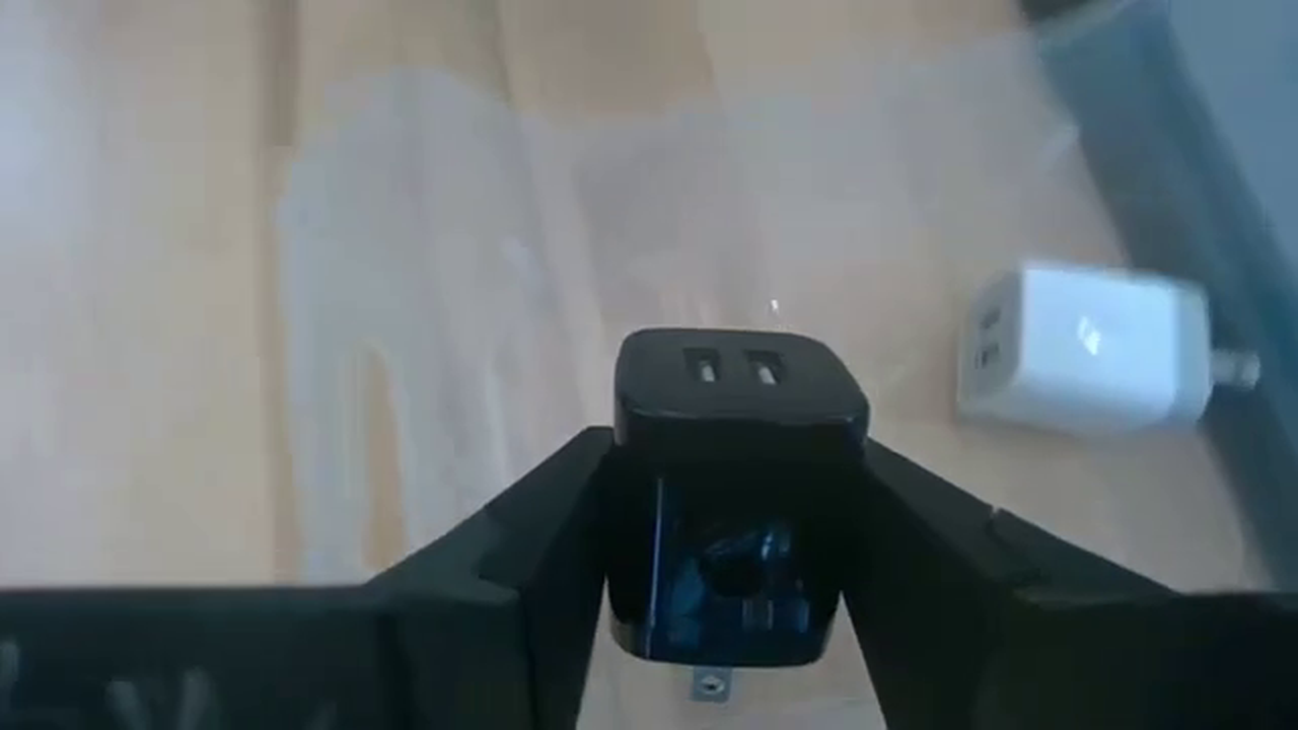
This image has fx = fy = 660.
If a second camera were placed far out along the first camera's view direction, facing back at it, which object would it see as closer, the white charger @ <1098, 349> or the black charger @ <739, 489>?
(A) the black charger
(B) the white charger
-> B
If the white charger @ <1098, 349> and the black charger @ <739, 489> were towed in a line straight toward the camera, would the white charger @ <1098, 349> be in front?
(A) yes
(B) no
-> B
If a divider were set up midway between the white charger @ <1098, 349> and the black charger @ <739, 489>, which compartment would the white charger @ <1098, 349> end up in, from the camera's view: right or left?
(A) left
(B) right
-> B
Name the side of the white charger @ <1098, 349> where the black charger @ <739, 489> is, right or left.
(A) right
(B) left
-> B
